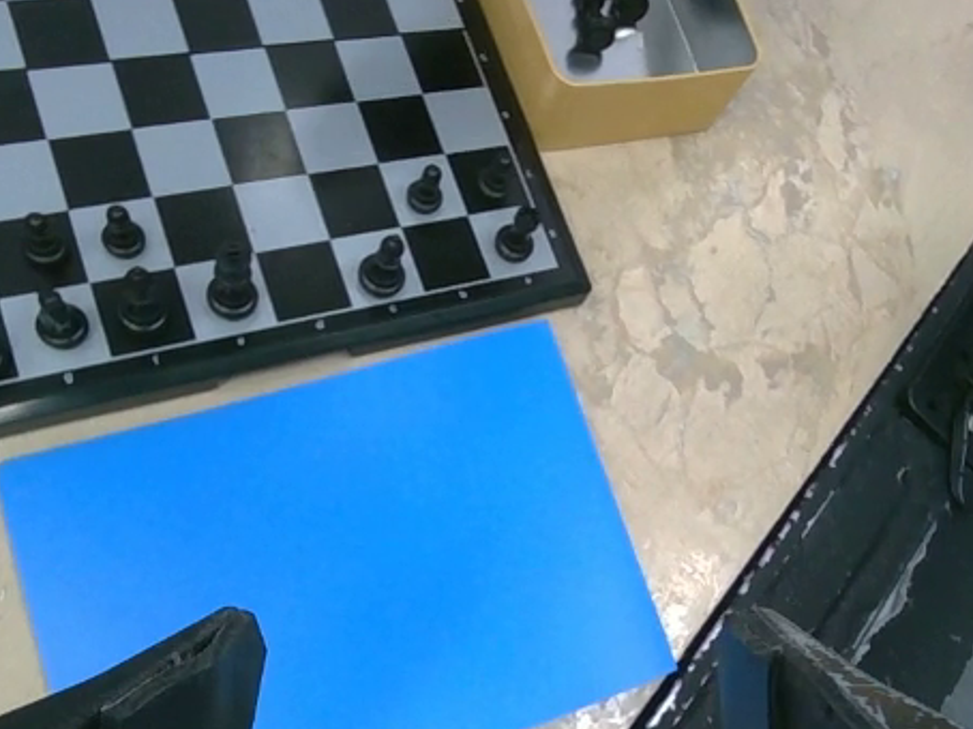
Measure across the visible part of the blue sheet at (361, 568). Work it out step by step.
True size ~ 22.3 cm
Endpoints: (48, 681), (605, 482)
Apparent size = sqrt((605 - 48)**2 + (681 - 482)**2) = 591 px
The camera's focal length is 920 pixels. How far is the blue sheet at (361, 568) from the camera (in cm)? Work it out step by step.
Distance from the camera = focal length * true size / apparent size = 920 * 22.3 / 591 = 34.7 cm
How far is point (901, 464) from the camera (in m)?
0.46
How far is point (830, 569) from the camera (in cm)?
43.3
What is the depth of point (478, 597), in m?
0.37
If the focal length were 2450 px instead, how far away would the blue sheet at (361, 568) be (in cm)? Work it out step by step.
Distance from the camera = focal length * true size / apparent size = 2450 * 22.3 / 591 = 92.4 cm
